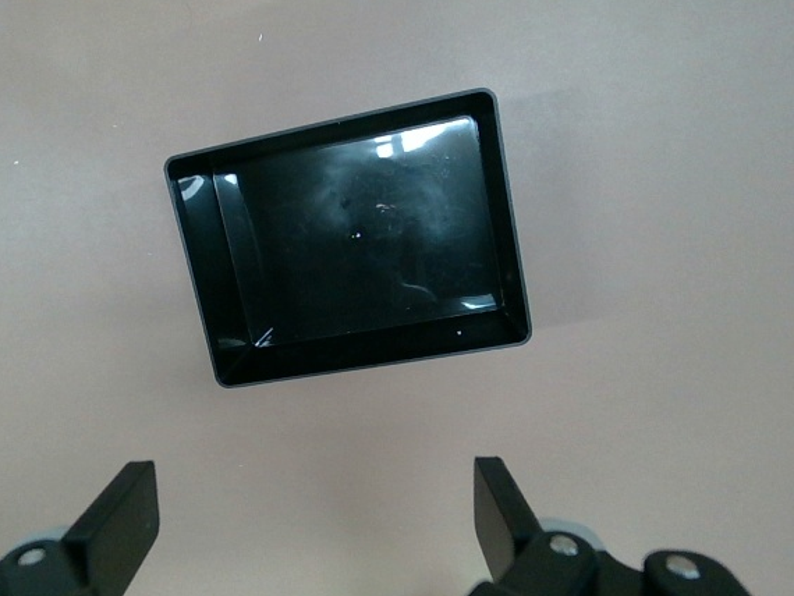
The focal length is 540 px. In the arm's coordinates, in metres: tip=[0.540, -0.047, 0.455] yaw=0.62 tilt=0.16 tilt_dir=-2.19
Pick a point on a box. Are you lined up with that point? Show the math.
Box: pixel (202, 272)
Where the gripper would land: (400, 256)
Error right in the picture ≈ -0.198 m
Error up in the picture ≈ -0.006 m
Picture right, in the arm's axes = (cos(yaw), sin(yaw)) = (cos(0.62), sin(0.62)) = (0.814, 0.581)
Picture up, in the arm's axes = (-sin(yaw), cos(yaw)) = (-0.581, 0.814)
Move = error right * picture right + error up * picture up = -0.198 * (0.814, 0.581) + (-0.006) * (-0.581, 0.814) = (-0.158, -0.120) m
Goal = tip + move = (0.540, -0.047) + (-0.158, -0.120) = (0.382, -0.167) m
Distance to move = sqrt((-0.158)^2 + (-0.120)^2) = 0.198 m
Lined up (within 0.02 m)? 0.198 >= 0.02, so no
